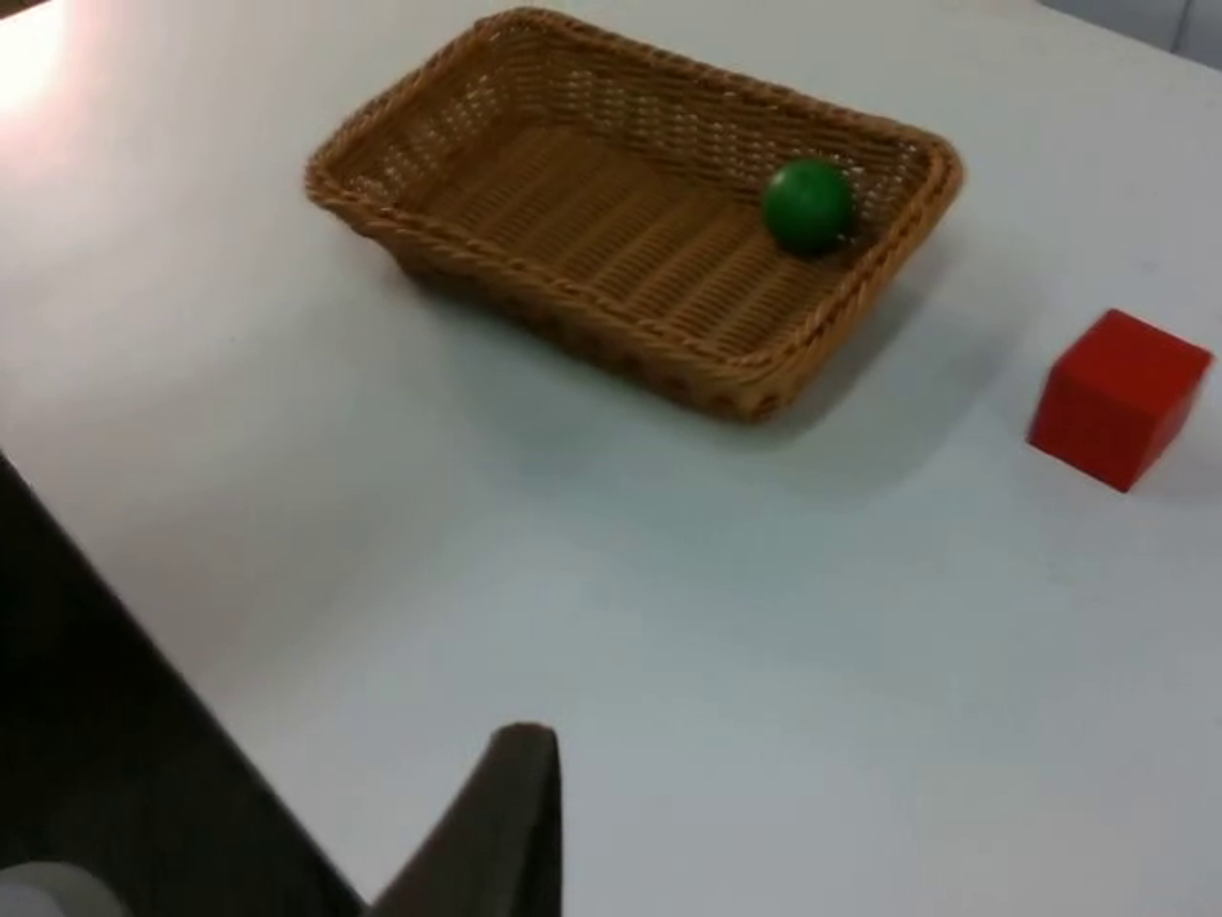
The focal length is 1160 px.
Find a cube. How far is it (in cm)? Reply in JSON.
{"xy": [1117, 400], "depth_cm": 47.6}
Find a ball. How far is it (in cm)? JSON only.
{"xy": [806, 203], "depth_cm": 57.0}
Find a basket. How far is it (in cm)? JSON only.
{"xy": [575, 213], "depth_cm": 63.7}
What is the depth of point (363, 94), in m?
0.753
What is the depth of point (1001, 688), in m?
0.445
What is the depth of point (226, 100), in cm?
75.6
